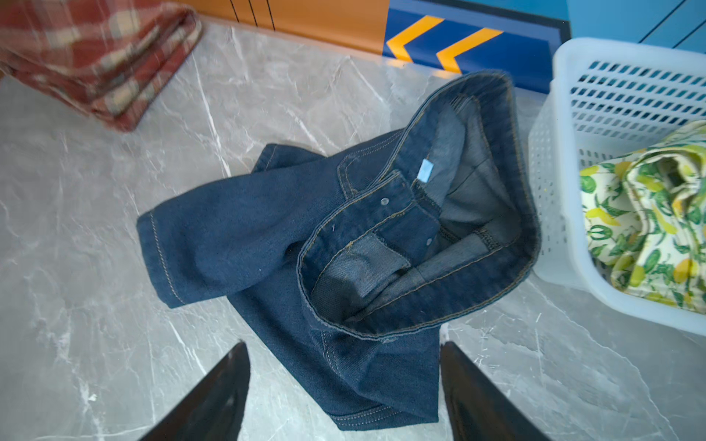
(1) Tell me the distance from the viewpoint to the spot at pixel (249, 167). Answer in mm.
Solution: about 337 millimetres
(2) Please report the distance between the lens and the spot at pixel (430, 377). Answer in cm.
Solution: about 24.6 centimetres
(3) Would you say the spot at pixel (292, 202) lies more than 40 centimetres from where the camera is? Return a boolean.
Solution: false
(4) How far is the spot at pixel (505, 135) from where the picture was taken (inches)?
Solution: about 9.4 inches
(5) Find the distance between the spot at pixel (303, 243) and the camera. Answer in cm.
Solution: about 24.6 centimetres
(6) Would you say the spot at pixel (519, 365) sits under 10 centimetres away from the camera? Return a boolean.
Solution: false
